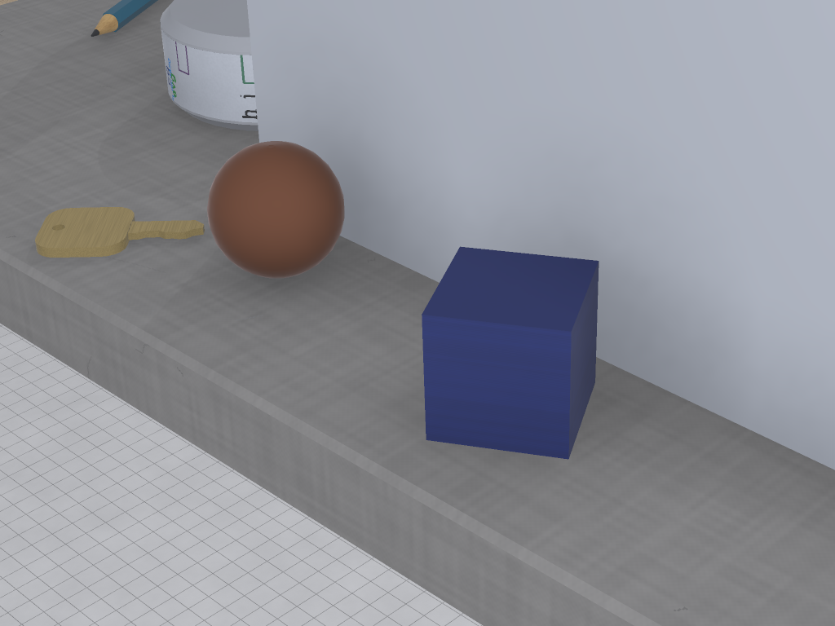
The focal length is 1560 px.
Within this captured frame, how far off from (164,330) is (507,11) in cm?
13.0

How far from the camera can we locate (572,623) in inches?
13.35

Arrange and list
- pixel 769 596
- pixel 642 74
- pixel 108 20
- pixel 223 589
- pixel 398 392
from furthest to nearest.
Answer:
pixel 223 589 > pixel 108 20 > pixel 398 392 > pixel 642 74 > pixel 769 596

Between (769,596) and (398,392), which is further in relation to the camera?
(398,392)

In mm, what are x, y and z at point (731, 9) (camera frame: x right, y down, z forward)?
(68, -66, 340)

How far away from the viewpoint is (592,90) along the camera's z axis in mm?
379

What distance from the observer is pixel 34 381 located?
7.133ft

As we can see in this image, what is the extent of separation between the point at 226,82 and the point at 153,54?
9.6cm

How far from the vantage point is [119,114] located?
573mm

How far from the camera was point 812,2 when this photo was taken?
1.062 feet

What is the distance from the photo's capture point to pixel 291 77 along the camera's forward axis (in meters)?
0.470

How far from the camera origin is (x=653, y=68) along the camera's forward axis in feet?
1.189

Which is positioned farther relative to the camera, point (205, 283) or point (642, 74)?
point (205, 283)

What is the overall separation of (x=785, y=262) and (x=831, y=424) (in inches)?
1.58

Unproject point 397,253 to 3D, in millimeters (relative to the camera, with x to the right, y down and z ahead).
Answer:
(-6, -18, 462)

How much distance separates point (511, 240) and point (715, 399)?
0.073 meters

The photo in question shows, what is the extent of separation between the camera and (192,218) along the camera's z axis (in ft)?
1.624
